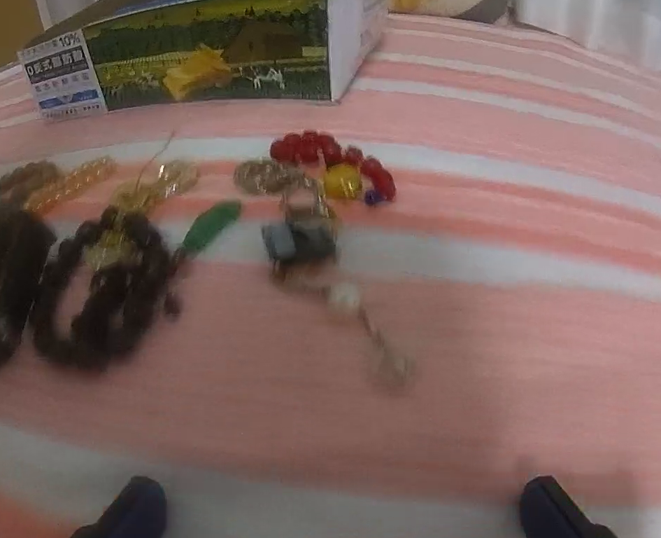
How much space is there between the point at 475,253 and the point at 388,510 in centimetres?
10.8

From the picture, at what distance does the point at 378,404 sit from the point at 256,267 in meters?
0.073

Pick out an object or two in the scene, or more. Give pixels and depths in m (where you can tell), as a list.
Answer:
- pale bead (349, 302): 0.150 m
- dark bead string (104, 286)
- green pendant (212, 221): 0.182 m
- red bead bracelet (328, 154)

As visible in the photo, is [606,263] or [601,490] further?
[606,263]

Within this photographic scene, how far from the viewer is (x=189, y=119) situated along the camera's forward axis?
0.267m

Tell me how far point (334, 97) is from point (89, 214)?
6.51 inches

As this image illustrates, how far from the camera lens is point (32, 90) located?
0.951ft

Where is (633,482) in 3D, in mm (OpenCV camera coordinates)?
(95, 61, 96)

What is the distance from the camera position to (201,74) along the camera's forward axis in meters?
0.268

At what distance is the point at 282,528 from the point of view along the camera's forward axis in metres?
0.095

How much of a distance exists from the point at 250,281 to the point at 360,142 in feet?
0.378

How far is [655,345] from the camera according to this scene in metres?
0.133

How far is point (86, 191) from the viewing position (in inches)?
8.56

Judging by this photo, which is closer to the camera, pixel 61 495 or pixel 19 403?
pixel 61 495

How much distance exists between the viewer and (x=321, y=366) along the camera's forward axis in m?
0.132

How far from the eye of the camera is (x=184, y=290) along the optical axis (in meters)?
0.157

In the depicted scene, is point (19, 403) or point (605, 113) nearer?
point (19, 403)

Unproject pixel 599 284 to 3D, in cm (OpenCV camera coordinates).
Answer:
(11.3, 0.2, 15.6)
